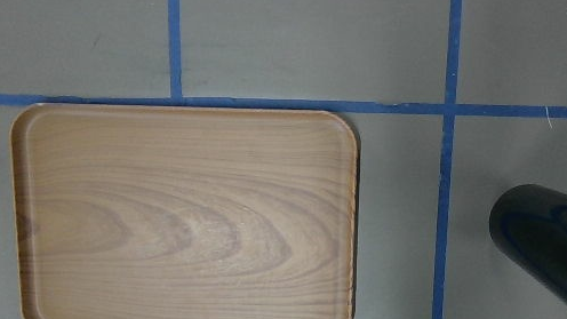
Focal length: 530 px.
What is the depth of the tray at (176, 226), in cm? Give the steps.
Real size ≈ 31.1 cm
Opposite edges: (17, 222), (353, 231)
Size in pixels = sqrt((353 - 17)^2 + (231 - 222)^2) = 336 px
Depth = focal length * real size / size in pixels = 530 * 31.1 / 336 = 49.1 cm
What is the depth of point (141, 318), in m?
0.504
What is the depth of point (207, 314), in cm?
50.2
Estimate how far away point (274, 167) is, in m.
0.478
